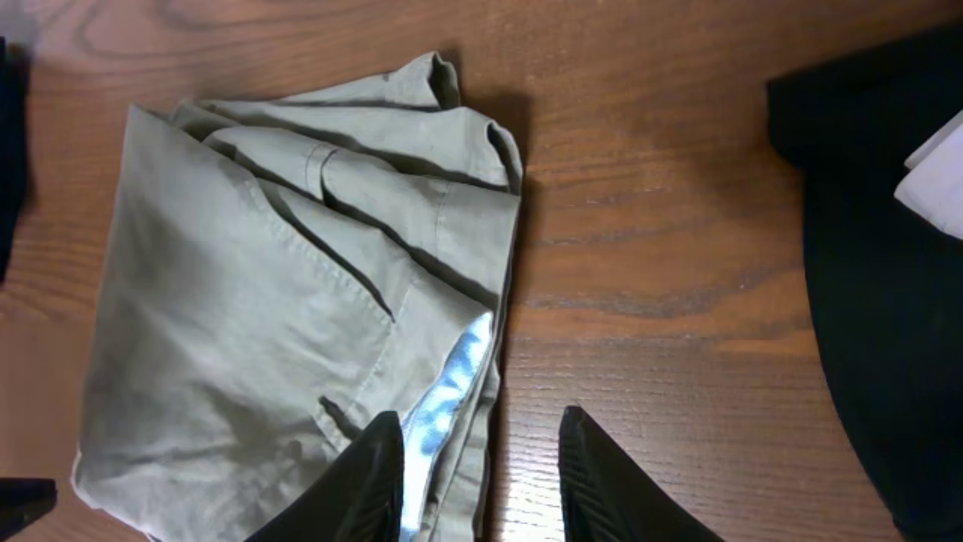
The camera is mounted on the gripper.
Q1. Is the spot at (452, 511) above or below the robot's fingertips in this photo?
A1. Below.

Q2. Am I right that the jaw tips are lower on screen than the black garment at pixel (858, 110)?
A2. Yes.

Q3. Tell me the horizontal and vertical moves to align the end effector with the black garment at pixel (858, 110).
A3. Right by 13.6 cm, up by 5.1 cm.

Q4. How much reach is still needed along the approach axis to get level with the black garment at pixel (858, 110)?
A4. About 11.0 cm.

